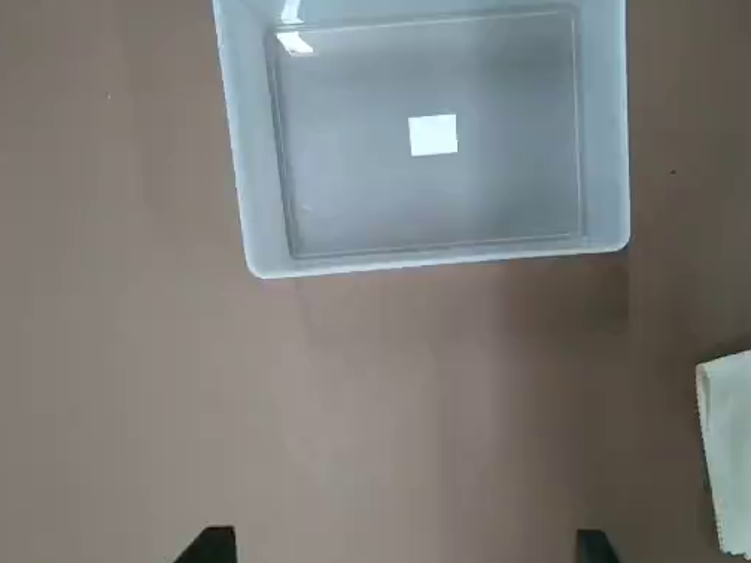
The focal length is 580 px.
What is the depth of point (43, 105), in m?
0.554
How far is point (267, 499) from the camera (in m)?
0.626
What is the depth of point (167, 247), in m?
0.579
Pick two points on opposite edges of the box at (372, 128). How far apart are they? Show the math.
Actual span ≈ 32.7 cm
Edge pixels: (229, 132), (626, 123)
Span in pixels = √((626 - 229)² + (132 - 123)²) = 397 px
